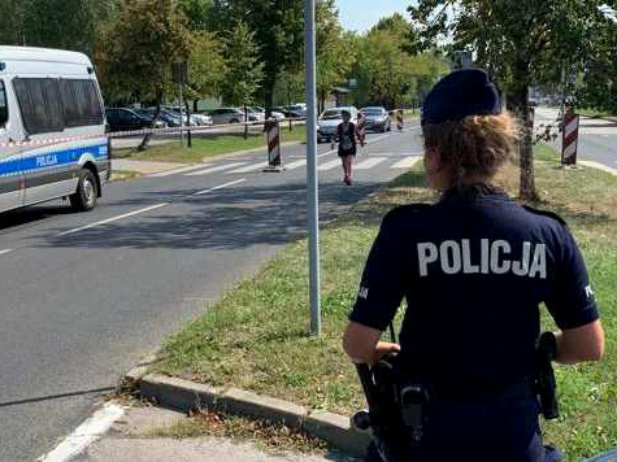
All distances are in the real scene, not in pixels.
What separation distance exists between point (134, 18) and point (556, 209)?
2118 centimetres

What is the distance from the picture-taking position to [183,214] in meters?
13.7

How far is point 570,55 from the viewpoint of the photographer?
13132mm

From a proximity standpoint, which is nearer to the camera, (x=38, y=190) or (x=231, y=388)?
(x=231, y=388)

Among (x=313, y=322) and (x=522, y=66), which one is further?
(x=522, y=66)

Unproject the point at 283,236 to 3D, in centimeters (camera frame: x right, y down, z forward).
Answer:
(-34, 8, 1138)

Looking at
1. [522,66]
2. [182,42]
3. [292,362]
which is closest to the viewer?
[292,362]

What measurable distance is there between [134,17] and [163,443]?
91.3 feet

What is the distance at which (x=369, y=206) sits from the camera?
1359 centimetres

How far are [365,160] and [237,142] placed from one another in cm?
1211

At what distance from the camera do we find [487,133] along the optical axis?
2008 mm

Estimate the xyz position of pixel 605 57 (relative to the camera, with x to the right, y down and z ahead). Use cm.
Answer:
(444, -260, 1303)

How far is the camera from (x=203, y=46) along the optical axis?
111ft

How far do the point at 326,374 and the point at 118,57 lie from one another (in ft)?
91.6

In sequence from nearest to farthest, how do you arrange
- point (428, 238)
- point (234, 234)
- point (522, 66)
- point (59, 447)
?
point (428, 238) → point (59, 447) → point (234, 234) → point (522, 66)

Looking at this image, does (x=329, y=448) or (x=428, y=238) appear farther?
(x=329, y=448)

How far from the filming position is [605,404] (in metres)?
4.54

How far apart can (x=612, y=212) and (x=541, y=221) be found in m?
11.4

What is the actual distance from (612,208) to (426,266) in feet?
39.4

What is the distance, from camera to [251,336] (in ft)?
19.1

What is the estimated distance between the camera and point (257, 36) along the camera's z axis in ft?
154

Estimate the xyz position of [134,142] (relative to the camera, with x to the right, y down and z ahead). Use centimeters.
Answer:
(-830, -425, 3948)

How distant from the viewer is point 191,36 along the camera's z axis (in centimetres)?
3088
